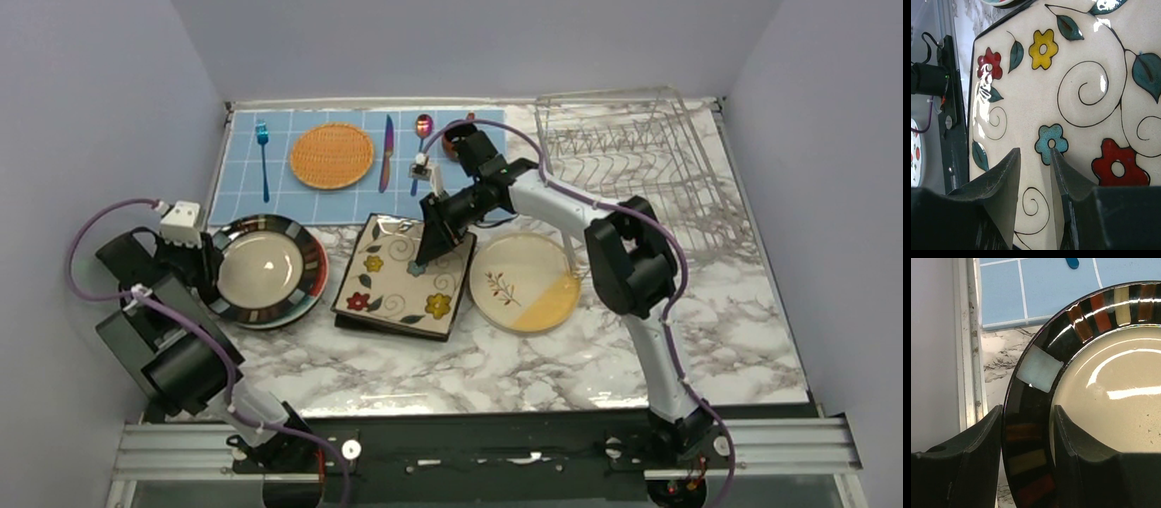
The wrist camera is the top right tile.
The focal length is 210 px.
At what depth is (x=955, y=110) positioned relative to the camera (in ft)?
1.35

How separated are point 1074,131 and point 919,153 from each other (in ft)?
1.87

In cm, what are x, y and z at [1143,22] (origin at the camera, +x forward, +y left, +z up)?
(10.9, -5.9, 5.6)

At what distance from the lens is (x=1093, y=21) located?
13.5 centimetres

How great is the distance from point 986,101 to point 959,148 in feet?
0.72

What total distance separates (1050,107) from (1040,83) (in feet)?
0.08

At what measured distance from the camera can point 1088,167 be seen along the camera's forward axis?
0.14 metres

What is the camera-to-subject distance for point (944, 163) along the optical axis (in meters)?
0.47

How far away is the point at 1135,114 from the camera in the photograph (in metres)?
0.11

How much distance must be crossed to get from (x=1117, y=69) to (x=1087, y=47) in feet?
0.10

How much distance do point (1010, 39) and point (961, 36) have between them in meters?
0.27

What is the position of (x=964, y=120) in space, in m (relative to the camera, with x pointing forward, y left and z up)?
(0.402, 0.139, 0.010)

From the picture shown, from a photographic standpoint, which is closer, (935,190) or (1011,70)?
(1011,70)

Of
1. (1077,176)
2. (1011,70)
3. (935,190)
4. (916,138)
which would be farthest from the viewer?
(916,138)

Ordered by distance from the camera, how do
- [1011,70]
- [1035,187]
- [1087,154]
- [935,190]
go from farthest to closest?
[935,190] > [1011,70] > [1035,187] > [1087,154]

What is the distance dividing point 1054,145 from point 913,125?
57.1 centimetres

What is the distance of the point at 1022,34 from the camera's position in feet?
0.61

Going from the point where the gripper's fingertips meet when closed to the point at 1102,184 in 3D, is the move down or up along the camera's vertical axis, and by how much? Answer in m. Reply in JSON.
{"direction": "down", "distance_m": 0.018}

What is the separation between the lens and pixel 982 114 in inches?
9.23

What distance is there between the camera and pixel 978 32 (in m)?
0.36

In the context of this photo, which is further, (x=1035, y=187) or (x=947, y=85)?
(x=947, y=85)

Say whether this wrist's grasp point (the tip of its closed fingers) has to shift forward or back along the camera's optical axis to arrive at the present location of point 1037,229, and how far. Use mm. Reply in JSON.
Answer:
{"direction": "forward", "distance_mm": 19}

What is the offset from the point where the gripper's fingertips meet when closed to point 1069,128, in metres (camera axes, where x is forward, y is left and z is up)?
(0.003, -0.025, 0.018)

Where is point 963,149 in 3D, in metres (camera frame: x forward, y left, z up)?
(0.402, 0.140, -0.048)

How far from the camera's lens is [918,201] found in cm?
3.5

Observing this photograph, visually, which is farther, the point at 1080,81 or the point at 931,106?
the point at 931,106

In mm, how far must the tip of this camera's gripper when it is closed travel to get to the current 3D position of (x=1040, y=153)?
25
